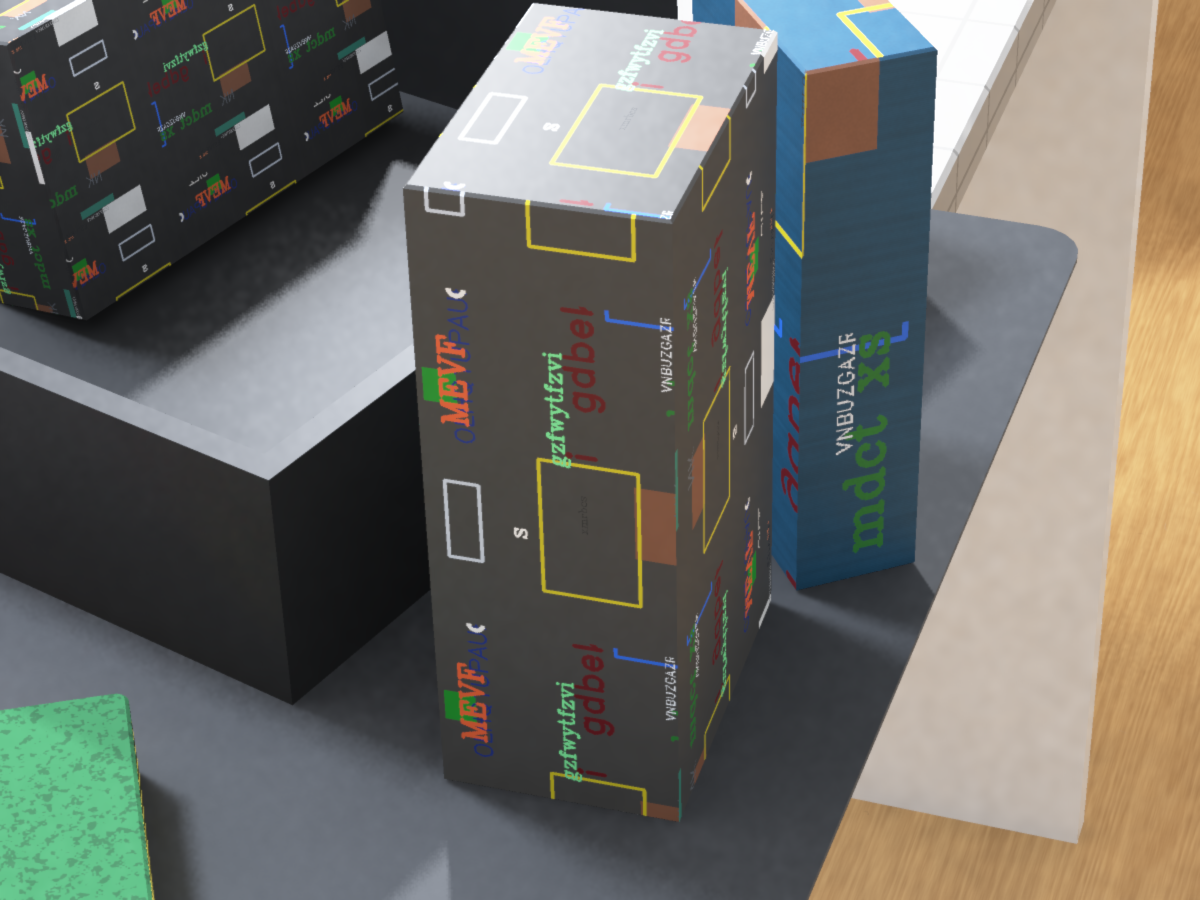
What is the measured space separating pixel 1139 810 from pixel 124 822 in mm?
1113

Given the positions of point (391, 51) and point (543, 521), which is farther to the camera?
point (391, 51)

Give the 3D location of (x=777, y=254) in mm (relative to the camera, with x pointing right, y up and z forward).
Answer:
(48, 52, 804)

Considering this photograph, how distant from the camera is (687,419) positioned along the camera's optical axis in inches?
28.02

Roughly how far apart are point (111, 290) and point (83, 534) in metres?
0.155

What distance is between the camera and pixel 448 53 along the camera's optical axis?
3.523 feet

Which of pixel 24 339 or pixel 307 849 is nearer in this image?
pixel 307 849

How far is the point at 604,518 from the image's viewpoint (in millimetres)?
722

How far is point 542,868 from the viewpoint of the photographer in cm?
75.8

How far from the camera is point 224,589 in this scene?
806mm

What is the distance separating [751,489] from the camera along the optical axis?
797 mm

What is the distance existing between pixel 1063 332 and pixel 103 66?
0.719 metres

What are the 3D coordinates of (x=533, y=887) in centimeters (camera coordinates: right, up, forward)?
(-1.7, -11.0, 75.3)

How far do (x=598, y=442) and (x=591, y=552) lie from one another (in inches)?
1.30

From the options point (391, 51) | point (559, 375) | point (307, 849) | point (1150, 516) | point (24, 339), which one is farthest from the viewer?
point (1150, 516)

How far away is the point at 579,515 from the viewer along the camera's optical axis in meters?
0.723

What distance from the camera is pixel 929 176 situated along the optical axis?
78.6cm

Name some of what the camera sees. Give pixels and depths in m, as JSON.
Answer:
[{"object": "box", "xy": [597, 400], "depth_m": 0.702}]
